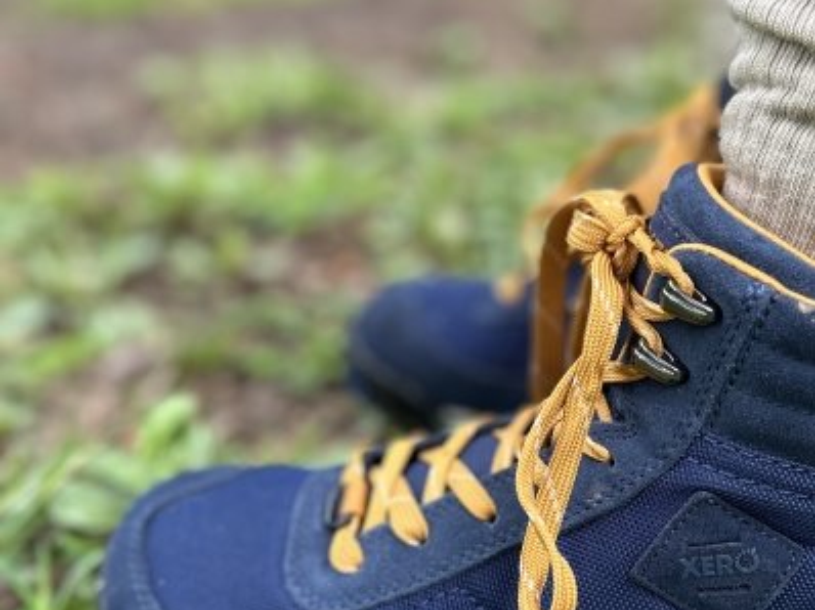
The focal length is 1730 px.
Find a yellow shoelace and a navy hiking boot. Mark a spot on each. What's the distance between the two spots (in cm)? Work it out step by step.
Yellow shoelace: at (535, 426), depth: about 50.6 cm
Navy hiking boot: at (619, 543), depth: about 50.6 cm
Gap across the image: about 4.2 cm
Depth gap = 50.6 - 50.6 = 0.0 cm
Distance = sqrt(gap across the image^2 + depth gap^2) = sqrt(4.2^2 + 0.0^2) = 4.2 cm
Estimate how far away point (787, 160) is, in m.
0.48
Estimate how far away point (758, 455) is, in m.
0.49
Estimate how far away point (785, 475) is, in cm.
49.1
